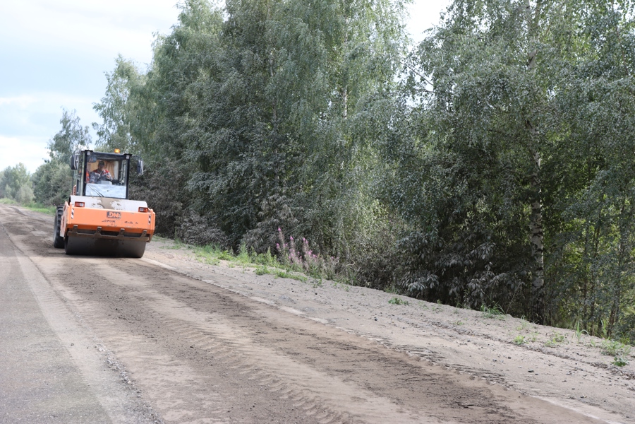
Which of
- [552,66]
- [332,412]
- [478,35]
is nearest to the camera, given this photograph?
[332,412]

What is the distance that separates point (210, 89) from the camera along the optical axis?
25.9 meters

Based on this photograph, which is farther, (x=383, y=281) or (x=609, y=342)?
(x=383, y=281)

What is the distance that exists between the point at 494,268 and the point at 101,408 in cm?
1207

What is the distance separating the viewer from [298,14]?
2278 cm

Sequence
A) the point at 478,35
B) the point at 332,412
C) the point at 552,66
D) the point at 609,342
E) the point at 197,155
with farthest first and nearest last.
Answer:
the point at 197,155 > the point at 478,35 > the point at 552,66 > the point at 609,342 > the point at 332,412

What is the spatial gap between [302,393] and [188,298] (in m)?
5.27

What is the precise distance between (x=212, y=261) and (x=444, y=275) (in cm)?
676

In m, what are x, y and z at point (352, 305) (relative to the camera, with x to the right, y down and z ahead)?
(0.64, 1.71, 10.25)

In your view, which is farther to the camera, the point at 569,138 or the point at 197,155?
the point at 197,155

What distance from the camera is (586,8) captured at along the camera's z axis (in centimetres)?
1291

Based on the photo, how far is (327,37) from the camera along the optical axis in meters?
22.5

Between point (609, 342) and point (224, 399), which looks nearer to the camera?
point (224, 399)

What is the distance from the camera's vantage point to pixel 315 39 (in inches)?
860

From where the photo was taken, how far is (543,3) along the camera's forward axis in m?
14.4

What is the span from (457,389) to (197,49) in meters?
29.0

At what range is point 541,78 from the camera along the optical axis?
13.1 m

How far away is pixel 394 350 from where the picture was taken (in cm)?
662

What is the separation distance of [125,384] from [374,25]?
19.4 metres

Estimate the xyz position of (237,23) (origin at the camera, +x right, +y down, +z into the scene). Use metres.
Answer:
(-3.74, -8.79, 26.14)

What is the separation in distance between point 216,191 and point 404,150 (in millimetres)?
12931

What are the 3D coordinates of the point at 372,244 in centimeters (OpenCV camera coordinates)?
(173, 102, 1772)

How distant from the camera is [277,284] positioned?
12602 mm
